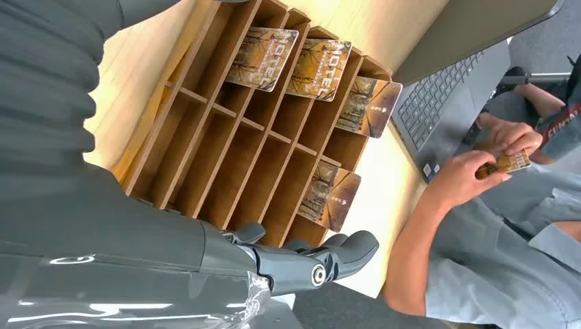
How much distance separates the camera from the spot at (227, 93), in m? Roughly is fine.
0.29 meters.
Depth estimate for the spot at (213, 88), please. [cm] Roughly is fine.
26 centimeters.
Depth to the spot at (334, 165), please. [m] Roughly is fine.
0.29 meters.
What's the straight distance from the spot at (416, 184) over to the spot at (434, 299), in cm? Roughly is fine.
25 centimeters.
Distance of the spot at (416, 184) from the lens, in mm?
659 millimeters.
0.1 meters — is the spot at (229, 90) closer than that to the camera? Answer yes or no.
No.
